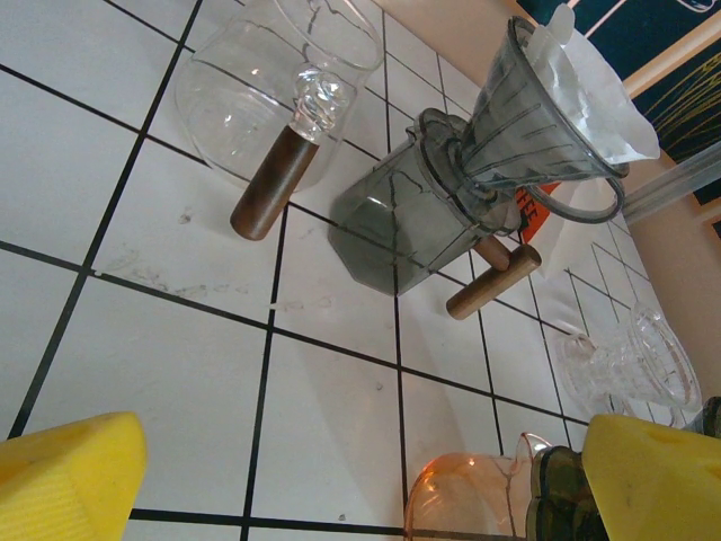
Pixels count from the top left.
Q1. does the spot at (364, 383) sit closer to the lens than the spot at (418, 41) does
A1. yes

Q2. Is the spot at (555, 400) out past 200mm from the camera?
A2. yes

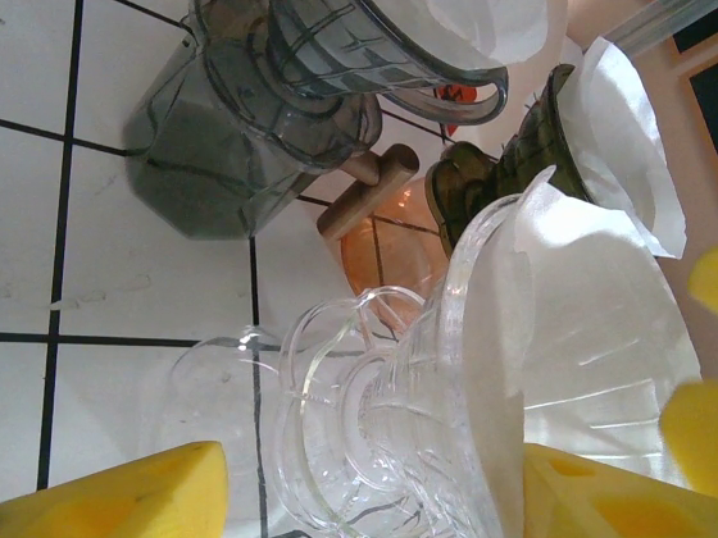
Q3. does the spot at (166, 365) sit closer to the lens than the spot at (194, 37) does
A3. no

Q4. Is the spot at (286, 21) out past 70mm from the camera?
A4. yes

